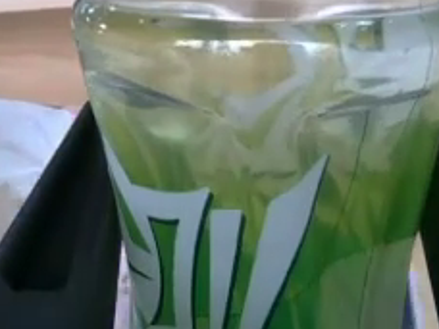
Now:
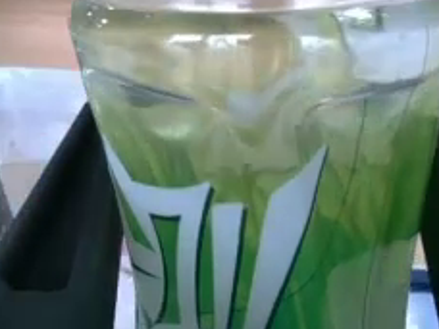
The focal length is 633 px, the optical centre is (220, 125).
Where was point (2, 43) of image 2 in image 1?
out of view
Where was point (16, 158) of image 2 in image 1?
out of view
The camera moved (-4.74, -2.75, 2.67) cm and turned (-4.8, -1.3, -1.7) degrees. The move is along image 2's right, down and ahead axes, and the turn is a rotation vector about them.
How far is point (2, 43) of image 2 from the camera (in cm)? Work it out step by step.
Match in image 1: out of view, so can't triangulate
Depth ≈ 74.3 cm
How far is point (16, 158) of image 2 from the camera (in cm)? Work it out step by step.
Match in image 1: out of view, so can't triangulate
Depth ≈ 48.2 cm
